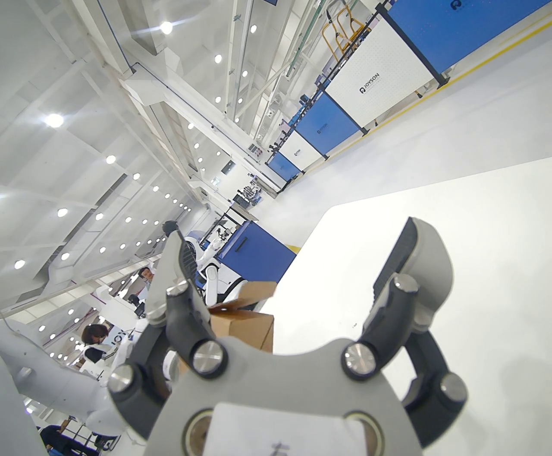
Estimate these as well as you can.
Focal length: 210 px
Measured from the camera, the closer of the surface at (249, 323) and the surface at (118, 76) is the surface at (249, 323).
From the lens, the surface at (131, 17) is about 2.51 m away.
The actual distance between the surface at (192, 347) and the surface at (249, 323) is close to 0.20 m.
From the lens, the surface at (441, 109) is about 2.32 m away.
